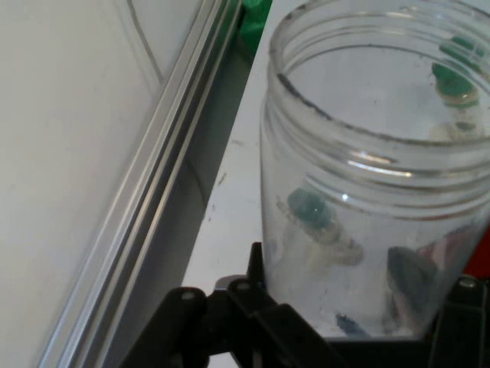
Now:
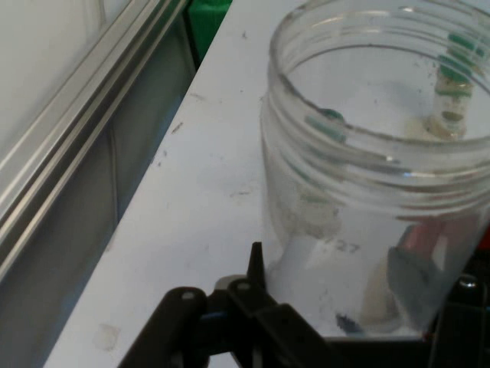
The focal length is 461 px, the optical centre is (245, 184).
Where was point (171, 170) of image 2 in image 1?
[220, 223]
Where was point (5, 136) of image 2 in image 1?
[99, 210]
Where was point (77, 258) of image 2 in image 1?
hidden
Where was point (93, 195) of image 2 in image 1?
[190, 227]
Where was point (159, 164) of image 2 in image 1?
[209, 219]
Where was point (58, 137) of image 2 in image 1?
[136, 204]
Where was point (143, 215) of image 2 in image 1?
[200, 270]
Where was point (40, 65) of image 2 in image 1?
[114, 141]
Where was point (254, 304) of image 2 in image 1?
on the gripper
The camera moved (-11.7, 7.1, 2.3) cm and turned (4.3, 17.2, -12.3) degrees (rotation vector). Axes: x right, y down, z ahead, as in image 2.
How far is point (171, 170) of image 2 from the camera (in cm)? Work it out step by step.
Match in image 1: (220, 223)
Lens distortion: small
Without the rotation = (220, 223) rotated by (-4.3, -17.2, 12.3) degrees = (62, 240)
Disparity in x = 62 − 171 = -109 px
Pixels from centre = 62 − 245 = -183 px
Depth = (focal length × move right − pixels from centre × move ahead) ÷ disparity = (461 × (-11.7) − (-183) × 2.3) ÷ (-109) = (-5393.7 − (-420.9)) ÷ (-109) = -4972.8 ÷ (-109) = 45.6 cm
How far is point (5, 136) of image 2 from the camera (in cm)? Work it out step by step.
Match in image 1: (99, 210)
Lens distortion: small
Without the rotation = (99, 210) rotated by (-4.3, -17.2, 12.3) degrees = (-82, 198)
Disparity in x = -82 − 5 = -87 px
Pixels from centre = -82 − 245 = -327 px
Depth = (focal length × move right − pixels from centre × move ahead) ÷ disparity = (461 × (-11.7) − (-327) × 2.3) ÷ (-87) = (-5393.7 − (-752.1)) ÷ (-87) = -4641.6 ÷ (-87) = 53.4 cm
